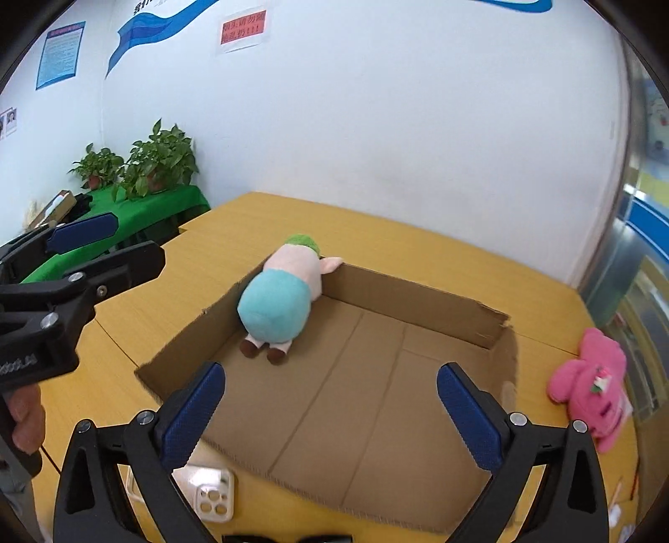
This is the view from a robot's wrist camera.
Operator: Tell me if the spot at pixel <407, 90> is beyond 1000 millimeters from the camera. Write 1 for yes and 0 for no.
Robot: 0
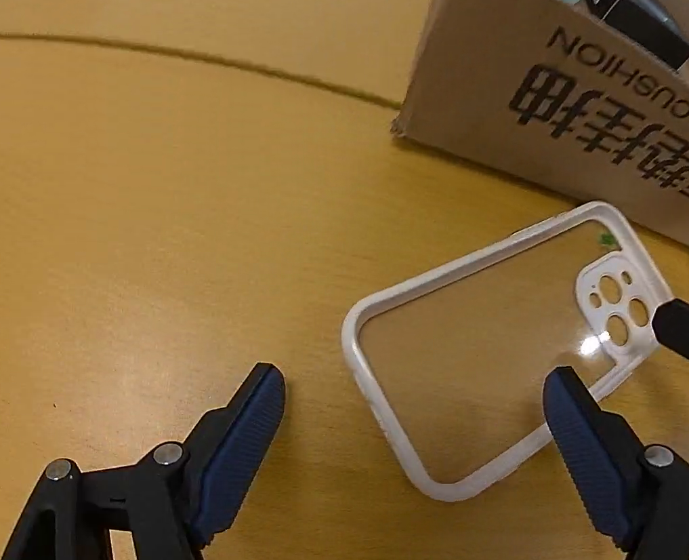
Operator: Tell me if the spot at pixel <612, 523> is beyond 27 millimeters from the camera. Write 1 for yes and 0 for no.
Robot: 1
